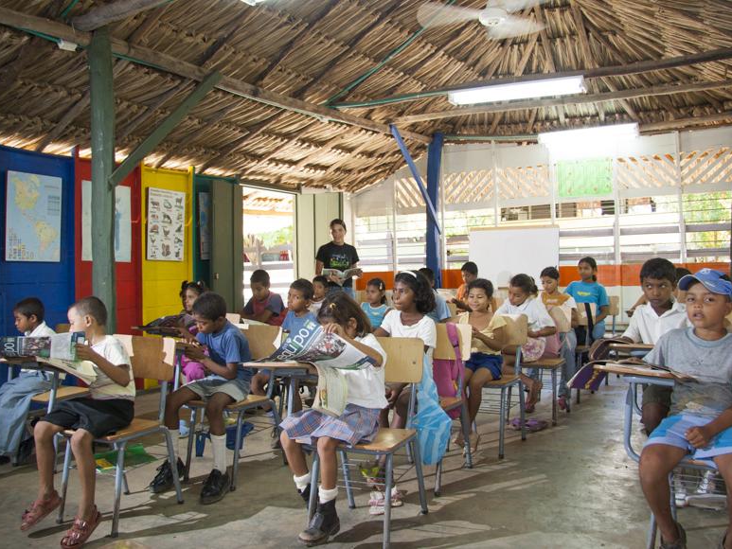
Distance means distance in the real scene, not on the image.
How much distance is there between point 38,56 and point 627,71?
6.27 metres

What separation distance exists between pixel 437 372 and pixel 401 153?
8556 millimetres

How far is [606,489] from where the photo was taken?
3.98m

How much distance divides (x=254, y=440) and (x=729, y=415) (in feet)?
11.7

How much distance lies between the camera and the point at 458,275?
484 inches

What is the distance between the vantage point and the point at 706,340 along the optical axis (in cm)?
301

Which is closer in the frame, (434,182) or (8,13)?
(8,13)

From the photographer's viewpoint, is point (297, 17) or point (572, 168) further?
point (572, 168)

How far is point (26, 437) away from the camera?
4804 mm

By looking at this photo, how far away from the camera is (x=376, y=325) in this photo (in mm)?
5810

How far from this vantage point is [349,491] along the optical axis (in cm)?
373

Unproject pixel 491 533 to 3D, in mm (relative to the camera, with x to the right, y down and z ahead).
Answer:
(619, 1275, 3354)

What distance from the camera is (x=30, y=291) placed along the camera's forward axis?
656 cm

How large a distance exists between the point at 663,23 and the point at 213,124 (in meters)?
5.23

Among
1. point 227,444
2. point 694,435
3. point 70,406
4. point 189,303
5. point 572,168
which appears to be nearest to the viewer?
point 694,435

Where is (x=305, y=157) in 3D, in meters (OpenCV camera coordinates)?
(-0.93, -1.80, 10.43)

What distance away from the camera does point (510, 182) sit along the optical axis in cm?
1200

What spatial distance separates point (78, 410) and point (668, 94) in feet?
30.0

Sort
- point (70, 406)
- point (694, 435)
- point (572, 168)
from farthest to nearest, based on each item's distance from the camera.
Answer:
point (572, 168) → point (70, 406) → point (694, 435)

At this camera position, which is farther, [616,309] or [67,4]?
[616,309]

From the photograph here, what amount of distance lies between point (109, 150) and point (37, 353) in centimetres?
276

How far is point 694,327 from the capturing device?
3.09 meters

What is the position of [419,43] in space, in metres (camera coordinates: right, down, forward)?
(0.66, -2.87, 8.44)
